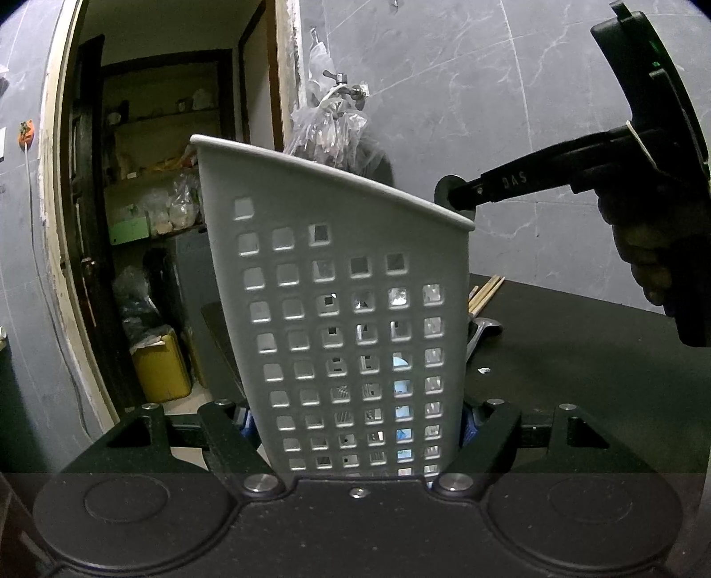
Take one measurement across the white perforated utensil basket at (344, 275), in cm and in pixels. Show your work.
Real span: about 6.8 cm
Edges: (222, 303), (466, 317)
Apparent span = sqrt((466 - 222)^2 + (317 - 303)^2) = 244 px
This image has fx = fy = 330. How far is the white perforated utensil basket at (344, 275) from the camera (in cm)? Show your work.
Distance = focal length * real span / apparent span = 330 * 6.8 / 244 = 9.2 cm
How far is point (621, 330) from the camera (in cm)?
30.7
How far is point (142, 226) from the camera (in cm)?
159.5
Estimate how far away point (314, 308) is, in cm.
8.7
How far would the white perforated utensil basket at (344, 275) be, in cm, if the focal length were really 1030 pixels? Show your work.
Distance = focal length * real span / apparent span = 1030 * 6.8 / 244 = 28.7 cm
